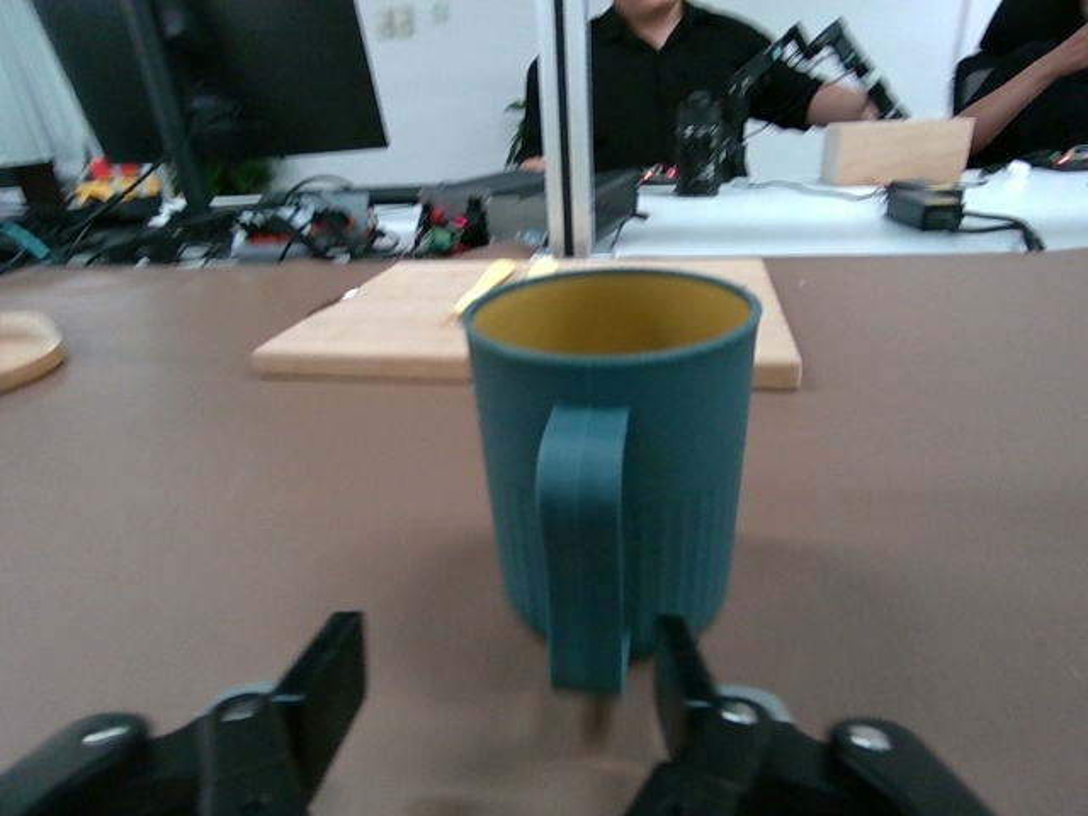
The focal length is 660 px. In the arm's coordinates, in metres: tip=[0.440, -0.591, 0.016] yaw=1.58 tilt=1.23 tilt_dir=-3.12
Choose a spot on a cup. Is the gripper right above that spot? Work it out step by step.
Cup: at (614, 373)
Going straight down, the gripper lands at: (515, 726)
Offset right in the picture ≈ 0.029 m
Offset up in the picture ≈ 0.015 m
Picture right, in the arm's axes = (cos(yaw), sin(yaw)) = (cos(1.58), sin(1.58)) = (-0.009, 1.000)
Picture up, in the arm's axes = (-sin(yaw), cos(yaw)) = (-1.000, -0.009)
Move = offset right × picture right + offset up × picture up = 0.029 × (-0.009, 1.000) + 0.015 × (-1.000, -0.009) = (-0.015, 0.029) m
Goal = tip + move = (0.440, -0.591) + (-0.015, 0.029) = (0.425, -0.562) m
Distance to move = √((-0.015)² + 0.029²) = 0.033 m
Lined up (within 0.02 m)? 0.033 ≥ 0.02, so no
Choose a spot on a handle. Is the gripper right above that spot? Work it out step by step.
Handle: at (580, 459)
Going straight down, the gripper lands at: (515, 726)
Offset right in the picture ≈ 0.021 m
Offset up in the picture ≈ 0.002 m
Picture right, in the arm's axes = (cos(yaw), sin(yaw)) = (cos(1.58), sin(1.58)) = (-0.009, 1.000)
Picture up, in the arm's axes = (-sin(yaw), cos(yaw)) = (-1.000, -0.009)
Move = offset right × picture right + offset up × picture up = 0.021 × (-0.009, 1.000) + 0.002 × (-1.000, -0.009) = (-0.002, 0.021) m
Goal = tip + move = (0.440, -0.591) + (-0.002, 0.021) = (0.438, -0.570) m
Distance to move = √((-0.002)² + 0.021²) = 0.021 m
Lined up (within 0.02 m)? 0.021 ≥ 0.02, so no
